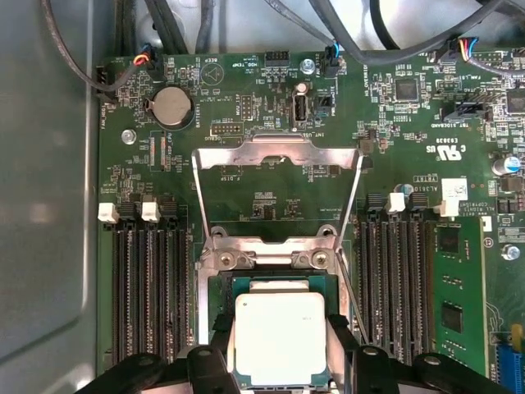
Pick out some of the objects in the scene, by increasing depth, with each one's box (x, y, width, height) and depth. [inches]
- black cable: [41, 0, 96, 92]; 5.3 in
- green motherboard: [98, 52, 427, 329]; 6.1 in
- black cable: [309, 0, 195, 66]; 6.2 in
- black RAM slot: [399, 221, 14, 143]; 6.3 in
- black RAM slot: [409, 218, 14, 137]; 6.3 in
- black RAM slot: [385, 219, 19, 141]; 6.4 in
- black RAM slot: [358, 222, 15, 113]; 6.4 in
- metal CPU socket bracket: [192, 134, 176, 210]; 6.4 in
- black RAM slot: [118, 231, 10, 129]; 6.4 in
- black RAM slot: [112, 231, 9, 134]; 6.4 in
- black RAM slot: [377, 222, 16, 130]; 6.4 in
- black RAM slot: [176, 230, 13, 120]; 6.4 in
- black RAM slot: [138, 230, 10, 122]; 6.4 in
- black RAM slot: [367, 217, 17, 129]; 6.4 in
- black RAM slot: [147, 229, 13, 125]; 6.4 in
- black RAM slot: [165, 231, 14, 132]; 6.4 in
- black cable: [369, 0, 30, 50]; 6.9 in
- black cable: [144, 0, 44, 55]; 7.2 in
- black cable: [195, 0, 18, 54]; 7.4 in

